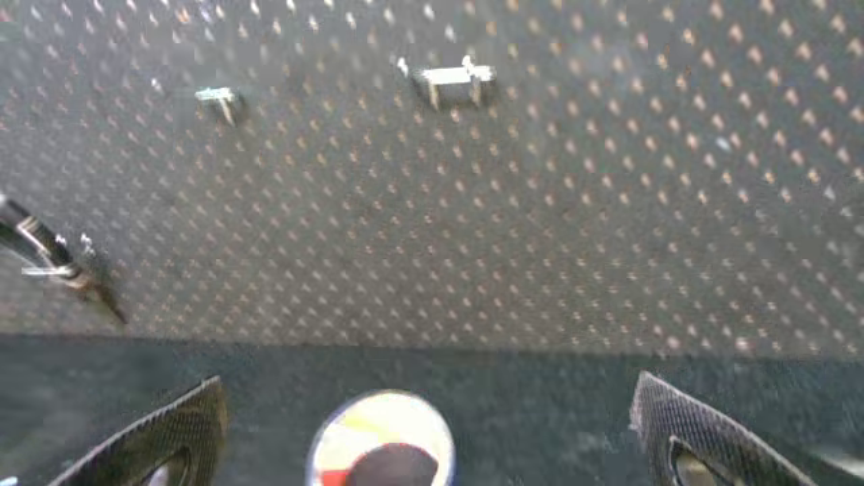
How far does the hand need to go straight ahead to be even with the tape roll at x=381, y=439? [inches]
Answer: 6 inches
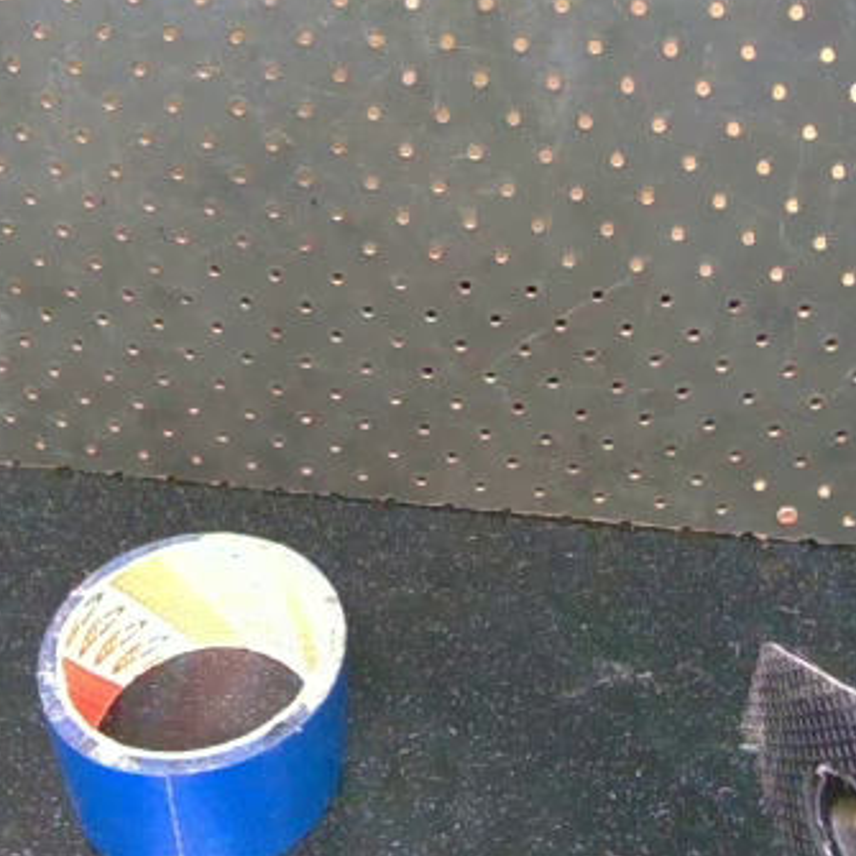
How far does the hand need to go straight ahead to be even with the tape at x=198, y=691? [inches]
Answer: 5 inches
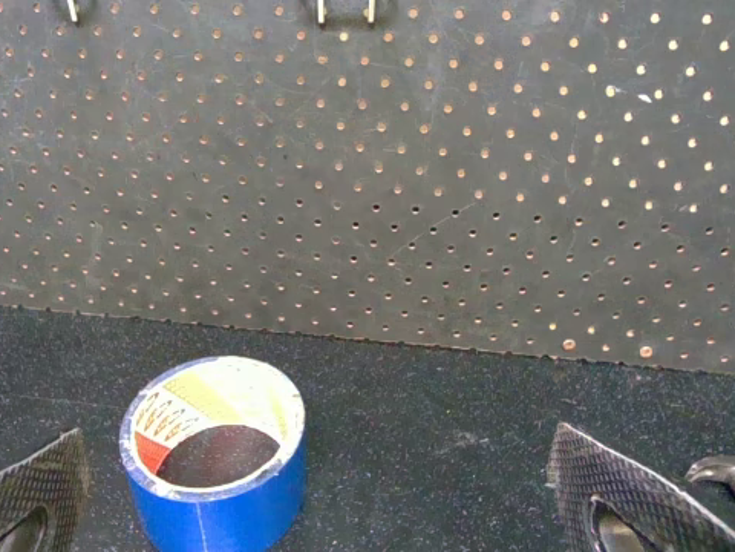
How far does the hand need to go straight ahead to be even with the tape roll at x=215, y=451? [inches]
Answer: 5 inches
